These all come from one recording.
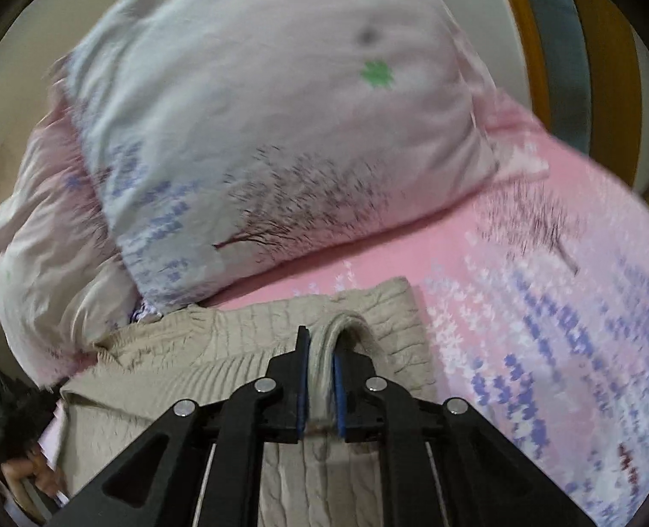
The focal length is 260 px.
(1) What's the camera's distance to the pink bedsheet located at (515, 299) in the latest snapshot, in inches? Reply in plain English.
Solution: Seen from the camera, the pink bedsheet located at (515, 299) in the latest snapshot lies at a depth of 5.3 in.
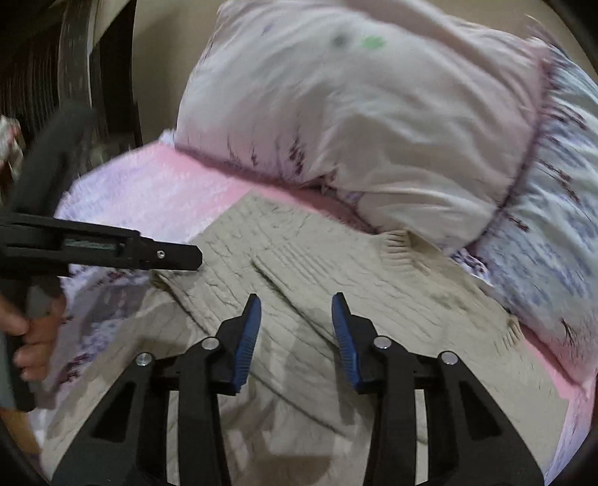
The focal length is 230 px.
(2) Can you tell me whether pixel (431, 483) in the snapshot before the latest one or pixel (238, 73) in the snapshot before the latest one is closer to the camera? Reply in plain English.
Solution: Of pixel (431, 483) in the snapshot before the latest one and pixel (238, 73) in the snapshot before the latest one, the camera is closer to pixel (431, 483) in the snapshot before the latest one.
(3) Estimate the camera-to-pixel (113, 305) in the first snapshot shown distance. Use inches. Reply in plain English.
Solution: Along the camera's viewing axis, pixel (113, 305) in the first snapshot shown is 9.5 in out.
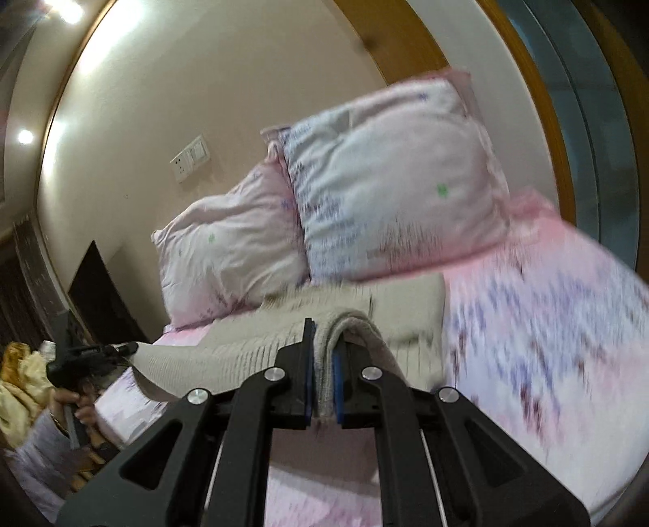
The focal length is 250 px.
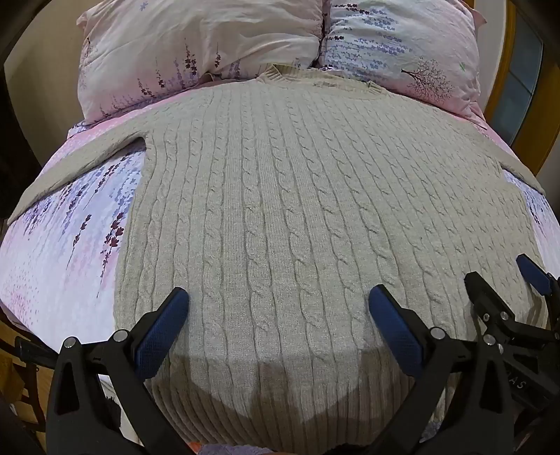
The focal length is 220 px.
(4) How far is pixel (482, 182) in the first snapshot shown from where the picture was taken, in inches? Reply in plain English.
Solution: Pixel (482, 182) in the first snapshot shown has a depth from the camera of 8.1 in.
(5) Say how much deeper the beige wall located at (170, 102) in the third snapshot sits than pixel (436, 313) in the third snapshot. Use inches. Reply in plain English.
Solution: The extra depth of the beige wall located at (170, 102) in the third snapshot over pixel (436, 313) in the third snapshot is 11.4 in.
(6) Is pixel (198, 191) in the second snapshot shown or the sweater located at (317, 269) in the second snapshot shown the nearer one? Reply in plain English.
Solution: Of pixel (198, 191) in the second snapshot shown and the sweater located at (317, 269) in the second snapshot shown, nearest the camera position is the sweater located at (317, 269) in the second snapshot shown.
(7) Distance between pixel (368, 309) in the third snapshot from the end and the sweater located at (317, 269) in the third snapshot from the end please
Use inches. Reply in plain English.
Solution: The segment joining pixel (368, 309) in the third snapshot from the end and the sweater located at (317, 269) in the third snapshot from the end has a length of 2.2 in.
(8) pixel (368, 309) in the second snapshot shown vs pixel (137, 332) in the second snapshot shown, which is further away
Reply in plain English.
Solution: Comparing pixel (137, 332) in the second snapshot shown and pixel (368, 309) in the second snapshot shown, the more distant object is pixel (368, 309) in the second snapshot shown.
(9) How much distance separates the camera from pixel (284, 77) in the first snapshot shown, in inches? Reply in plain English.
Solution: Pixel (284, 77) in the first snapshot shown appears at a camera distance of 5.4 in.
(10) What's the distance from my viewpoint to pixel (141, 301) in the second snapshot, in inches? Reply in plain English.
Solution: In camera coordinates, pixel (141, 301) in the second snapshot has a depth of 5.9 in.
